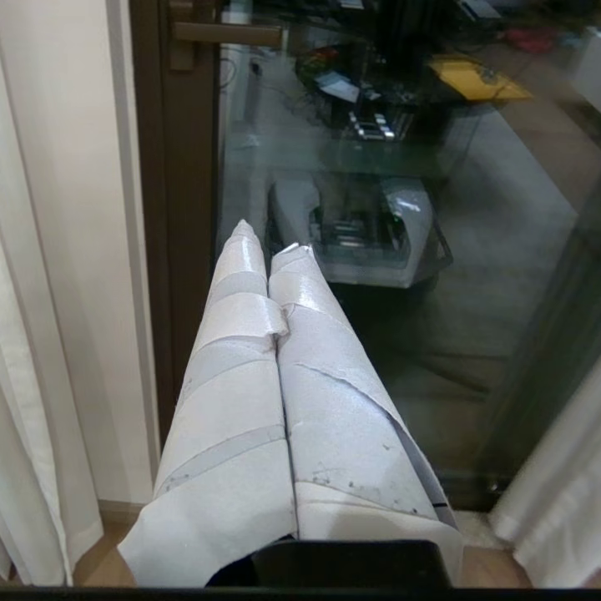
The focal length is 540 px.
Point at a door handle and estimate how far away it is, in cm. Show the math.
Position in the image: (261, 36)
Edges: (170, 35), (281, 35)
Size in the image = 281 - 170 = 111 px
Physical size ~ 11.8 cm
Depth = focal length * physical size / size in the image = 540 * 11.8 / 111 = 57.4 cm
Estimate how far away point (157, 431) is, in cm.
104.3
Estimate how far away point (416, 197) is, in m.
0.765
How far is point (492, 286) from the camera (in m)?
0.866
